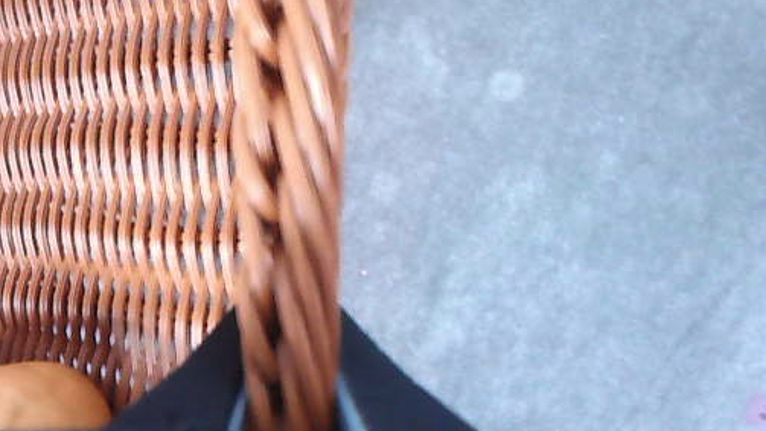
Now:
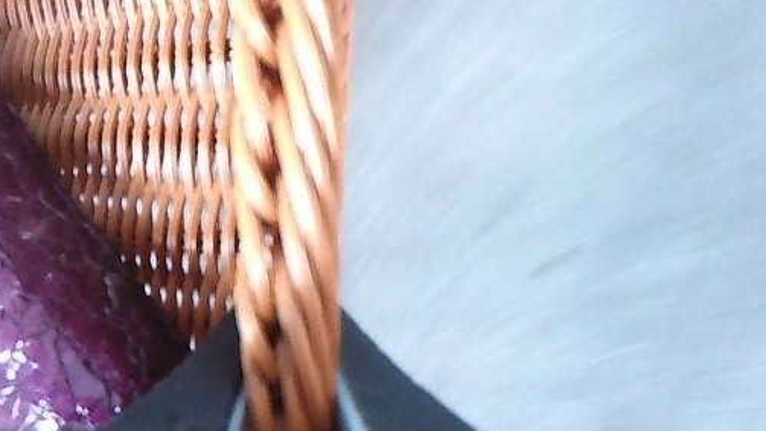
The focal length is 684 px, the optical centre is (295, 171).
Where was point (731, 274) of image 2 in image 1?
[442, 184]
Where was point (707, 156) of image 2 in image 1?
[407, 82]
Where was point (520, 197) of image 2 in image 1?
hidden
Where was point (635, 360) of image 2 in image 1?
[381, 274]
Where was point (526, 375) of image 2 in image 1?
hidden
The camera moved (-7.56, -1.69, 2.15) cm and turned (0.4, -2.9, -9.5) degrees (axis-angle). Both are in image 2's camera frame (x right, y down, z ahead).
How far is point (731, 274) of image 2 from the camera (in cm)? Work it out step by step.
Match in image 1: (442, 184)
Lens distortion: small
Without the rotation = (442, 184) rotated by (-0.4, 2.9, 9.5) degrees = (474, 216)
Disparity in x = 474 - 731 = -257 px
Pixels from centre = 474 - 295 = 179 px
Depth = (focal length × move right - pixels from centre × move ahead) / disparity = (684 × (-7.56) - 179 × 2.15) / (-257) = (-5171.04 - 384.85) / (-257) = -5555.89 / (-257) = 21.6 cm
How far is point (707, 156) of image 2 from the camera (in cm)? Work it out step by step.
Match in image 1: (407, 82)
Lens distortion: small
Without the rotation = (407, 82) rotated by (-0.4, 2.9, 9.5) degrees = (456, 109)
Disparity in x = 456 - 707 = -251 px
Pixels from centre = 456 - 295 = 161 px
Depth = (focal length × move right - pixels from centre × move ahead) / disparity = (684 × (-7.56) - 161 × 2.15) / (-251) = (-5171.04 - 346.15) / (-251) = -5517.19 / (-251) = 22.0 cm
